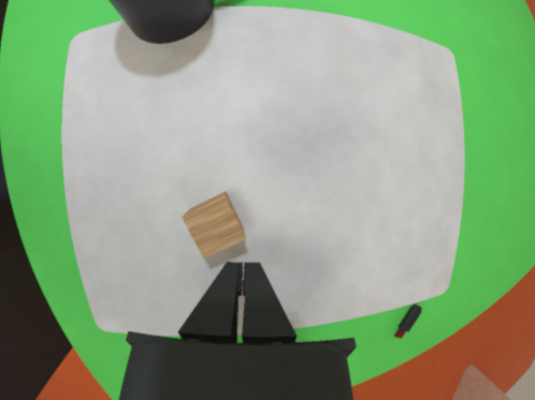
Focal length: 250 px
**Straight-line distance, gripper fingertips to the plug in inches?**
Approx. 8.8 in.

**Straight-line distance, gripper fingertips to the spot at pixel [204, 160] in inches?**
Approx. 3.6 in.

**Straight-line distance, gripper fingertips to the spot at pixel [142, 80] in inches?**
Approx. 6.6 in.

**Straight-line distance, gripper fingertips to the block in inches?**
Approx. 1.4 in.

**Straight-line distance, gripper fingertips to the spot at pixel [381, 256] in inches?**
Approx. 6.0 in.

